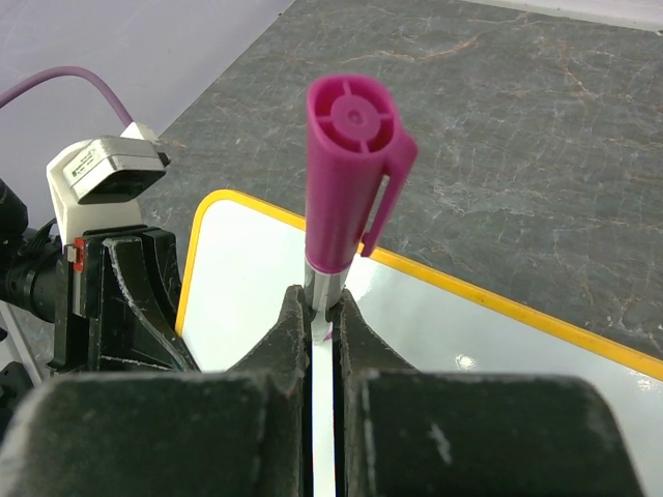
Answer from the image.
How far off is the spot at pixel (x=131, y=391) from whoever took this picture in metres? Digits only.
0.035
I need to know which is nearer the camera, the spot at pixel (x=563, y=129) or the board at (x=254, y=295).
board at (x=254, y=295)
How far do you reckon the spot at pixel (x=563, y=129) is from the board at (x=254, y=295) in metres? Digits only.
0.350
